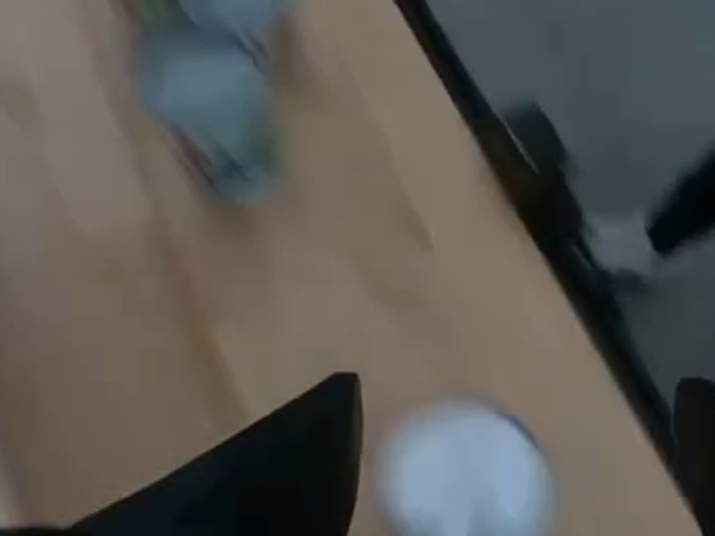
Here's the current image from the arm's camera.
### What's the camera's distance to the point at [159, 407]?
The point at [159, 407] sits about 15.0 inches away.

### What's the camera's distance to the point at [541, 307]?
The point at [541, 307] sits about 15.3 inches away.

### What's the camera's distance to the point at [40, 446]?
The point at [40, 446] sits about 14.9 inches away.

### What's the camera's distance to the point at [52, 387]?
The point at [52, 387] sits about 15.4 inches away.

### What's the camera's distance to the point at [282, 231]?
The point at [282, 231] sits about 16.5 inches away.

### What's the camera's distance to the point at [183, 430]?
The point at [183, 430] sits about 14.8 inches away.

